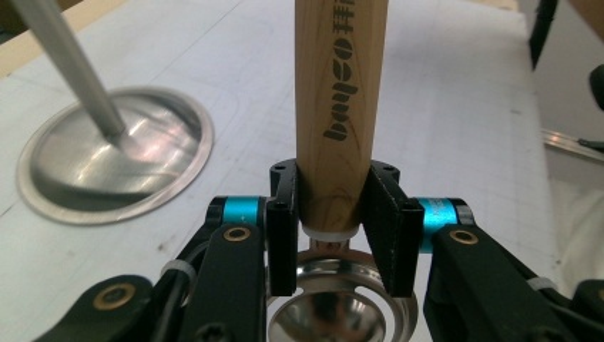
- Looking at this photo, is the surface at <557, 90> farther from the camera than the wooden-handled steel strainer at <335, 113>? Return a boolean.
- true
- Give the depth of the surface at <529, 211> relative to the camera. A rough figure will do. Tell me briefly.
- Depth: 10 inches.
- Which object has the greater depth, the surface at <304, 301> or the surface at <202, 215>? Answer in a sentence.
- I'd go with the surface at <202, 215>.
- Between the surface at <529, 211> and the wooden-handled steel strainer at <335, 113>, what's the distance? A rough figure will do. Tell me briefly.
- About 9 inches apart.
- Estimate the depth separation of the surface at <237, 66> relative to the surface at <187, 240>. A rough figure will do. Tell me briefly.
- by 5 inches
